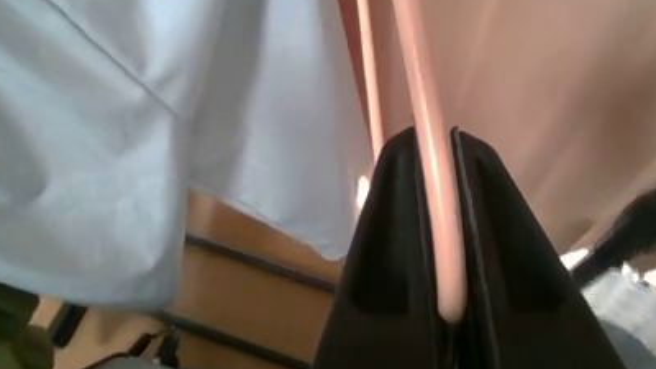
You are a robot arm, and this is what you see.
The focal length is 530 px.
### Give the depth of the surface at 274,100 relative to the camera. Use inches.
I'd say 21.6 inches.

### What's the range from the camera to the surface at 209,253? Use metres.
Approximately 1.077 metres.

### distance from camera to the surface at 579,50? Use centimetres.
It's about 61.3 centimetres away.

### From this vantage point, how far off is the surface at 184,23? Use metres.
Approximately 0.429 metres.

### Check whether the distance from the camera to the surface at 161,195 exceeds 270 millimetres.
yep

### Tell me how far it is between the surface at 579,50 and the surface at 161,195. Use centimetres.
The distance is about 51.5 centimetres.

